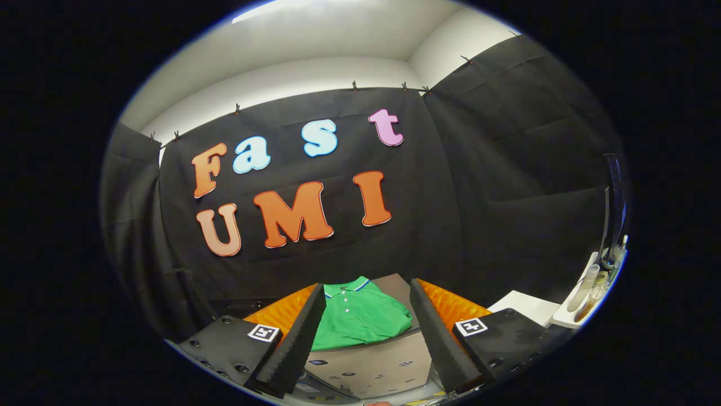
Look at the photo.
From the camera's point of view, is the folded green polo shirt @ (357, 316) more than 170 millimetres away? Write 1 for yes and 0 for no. 1
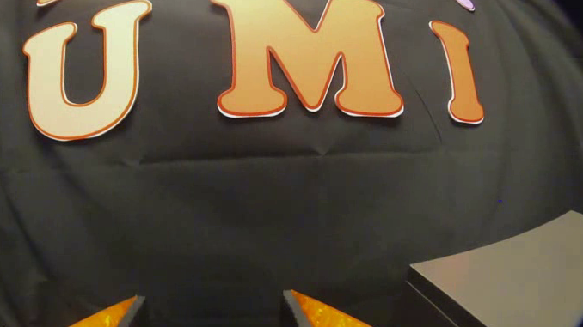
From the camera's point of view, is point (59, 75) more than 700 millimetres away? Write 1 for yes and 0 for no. 0
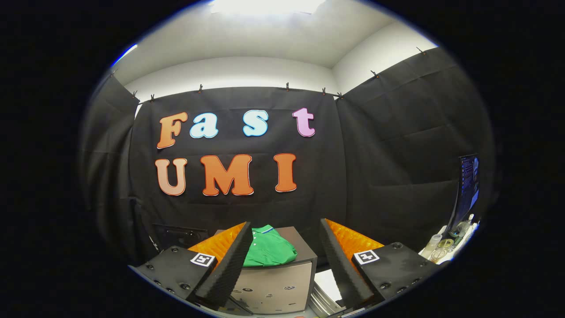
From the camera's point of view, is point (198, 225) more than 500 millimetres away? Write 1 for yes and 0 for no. 1
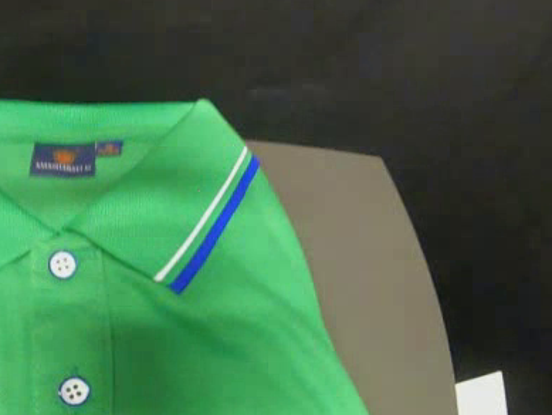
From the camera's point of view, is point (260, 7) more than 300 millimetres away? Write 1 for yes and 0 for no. 1
